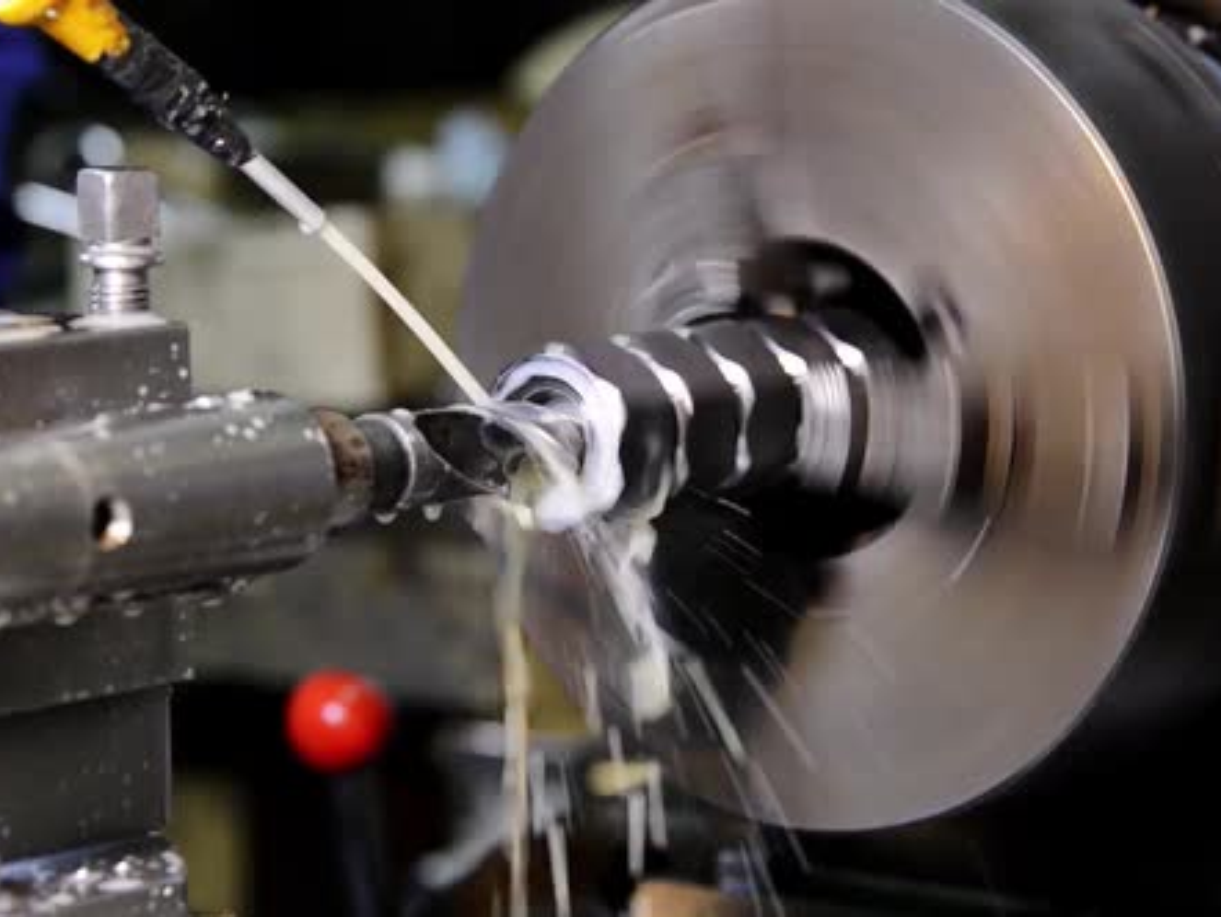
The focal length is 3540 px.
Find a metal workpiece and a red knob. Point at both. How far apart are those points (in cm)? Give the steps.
Metal workpiece: pixel (730, 412), depth ≈ 84.9 cm
Red knob: pixel (338, 722), depth ≈ 120.5 cm
Gap in the image plane ≈ 15.4 cm
Depth gap = 120.5 − 84.9 = 35.6 cm
Total distance = √(gap in the image plane² + depth gap²) = √(15.4² + 35.6²) = 38.8 cm
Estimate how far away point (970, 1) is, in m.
0.843
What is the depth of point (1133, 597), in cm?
82.3
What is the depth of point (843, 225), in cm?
86.5
